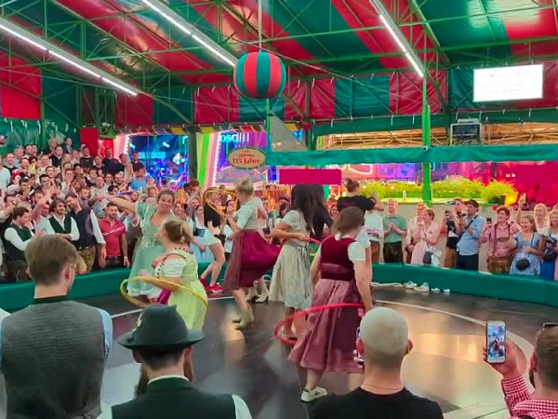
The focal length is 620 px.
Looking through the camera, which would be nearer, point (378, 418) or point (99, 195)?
point (378, 418)

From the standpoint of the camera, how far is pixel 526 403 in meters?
2.07

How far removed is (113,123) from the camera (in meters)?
20.7

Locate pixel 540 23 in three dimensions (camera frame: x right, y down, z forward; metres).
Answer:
(6.01, -4.26, 14.49)

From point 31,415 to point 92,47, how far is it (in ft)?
53.4

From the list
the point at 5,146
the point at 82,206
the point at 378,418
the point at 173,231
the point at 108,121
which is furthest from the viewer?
the point at 108,121

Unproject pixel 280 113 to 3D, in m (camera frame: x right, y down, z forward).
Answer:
(0.04, -2.87, 18.60)

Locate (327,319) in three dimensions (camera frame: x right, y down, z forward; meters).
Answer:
(0.38, 0.85, 4.83)

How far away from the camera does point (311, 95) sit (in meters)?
18.4

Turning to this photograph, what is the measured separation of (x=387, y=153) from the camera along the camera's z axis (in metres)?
11.8

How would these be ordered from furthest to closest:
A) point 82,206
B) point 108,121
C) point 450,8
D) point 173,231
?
point 108,121 > point 450,8 > point 82,206 > point 173,231

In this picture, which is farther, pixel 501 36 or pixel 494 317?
pixel 501 36

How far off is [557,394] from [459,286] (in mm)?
8083

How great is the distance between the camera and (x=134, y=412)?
176cm

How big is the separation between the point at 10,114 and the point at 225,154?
6.65 meters

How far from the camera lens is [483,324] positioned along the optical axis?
7.83 m

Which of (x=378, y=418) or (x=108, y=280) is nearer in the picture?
(x=378, y=418)

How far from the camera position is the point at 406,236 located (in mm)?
11014

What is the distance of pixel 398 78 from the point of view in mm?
17465

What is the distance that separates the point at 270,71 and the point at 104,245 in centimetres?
370

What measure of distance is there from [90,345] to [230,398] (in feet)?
2.54

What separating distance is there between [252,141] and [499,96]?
7789 millimetres

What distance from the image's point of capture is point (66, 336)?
91.7 inches
